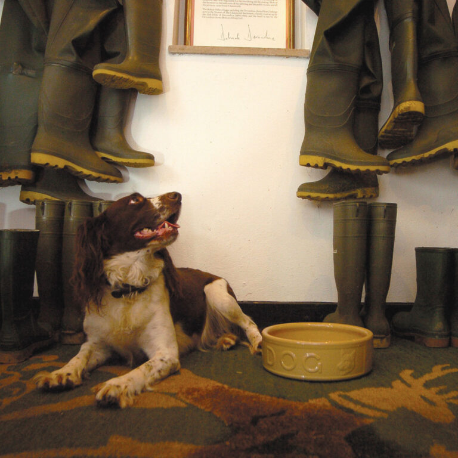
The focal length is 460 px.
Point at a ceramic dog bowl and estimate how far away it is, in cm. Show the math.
Pixel: (318, 350)
Endpoints: (263, 349), (371, 353)
Span in the image = √((371 − 263)² + (353 − 349)²) = 108 px
Physical span ≈ 21.5 cm
Distance = focal length × physical span / span in the image = 460 × 21.5 / 108 = 91.6 cm
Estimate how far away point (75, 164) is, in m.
1.241
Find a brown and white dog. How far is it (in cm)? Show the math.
Pixel: (144, 300)
Endpoints: (129, 405), (148, 200)
Span in the image = √((148 − 129)² + (405 − 200)²) = 206 px
Physical span ≈ 45.1 cm
Distance = focal length × physical span / span in the image = 460 × 45.1 / 206 = 100.7 cm
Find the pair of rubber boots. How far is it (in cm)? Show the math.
Pixel: (61, 264)
Endpoints: (59, 340), (62, 202)
Span in the image = √((62 − 59)² + (340 − 202)²) = 138 px
Physical span ≈ 36.0 cm
Distance = focal length × physical span / span in the image = 460 × 36.0 / 138 = 120.0 cm
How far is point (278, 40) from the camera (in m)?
1.445
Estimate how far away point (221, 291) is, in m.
1.238
